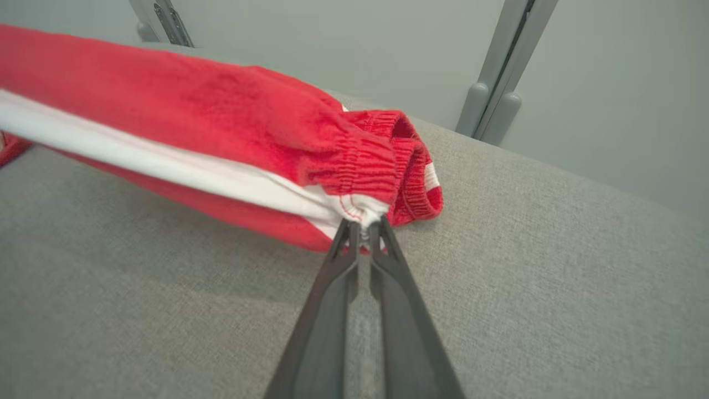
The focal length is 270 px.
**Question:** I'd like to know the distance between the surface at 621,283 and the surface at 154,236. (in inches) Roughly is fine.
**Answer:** Straight line: 14in.

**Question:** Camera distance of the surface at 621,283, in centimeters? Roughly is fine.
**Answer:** I'd estimate 19cm.

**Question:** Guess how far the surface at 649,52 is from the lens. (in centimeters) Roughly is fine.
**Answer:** Looks like 38cm.

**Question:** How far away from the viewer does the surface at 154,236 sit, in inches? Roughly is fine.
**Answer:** It's roughly 9in from the lens.

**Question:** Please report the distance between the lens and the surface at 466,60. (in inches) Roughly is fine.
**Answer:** The surface at 466,60 sits about 21in away.

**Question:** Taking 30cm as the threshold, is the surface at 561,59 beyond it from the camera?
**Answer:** Yes.

